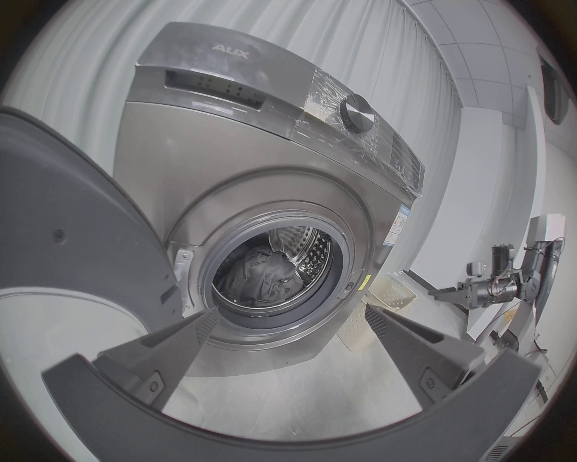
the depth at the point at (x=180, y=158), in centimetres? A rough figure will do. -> 15
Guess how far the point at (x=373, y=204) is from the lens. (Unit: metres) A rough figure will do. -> 0.28
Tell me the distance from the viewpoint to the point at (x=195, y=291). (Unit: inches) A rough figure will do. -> 9
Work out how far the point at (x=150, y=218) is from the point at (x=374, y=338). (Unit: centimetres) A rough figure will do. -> 100
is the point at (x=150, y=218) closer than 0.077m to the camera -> no
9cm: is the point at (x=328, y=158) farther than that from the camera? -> yes
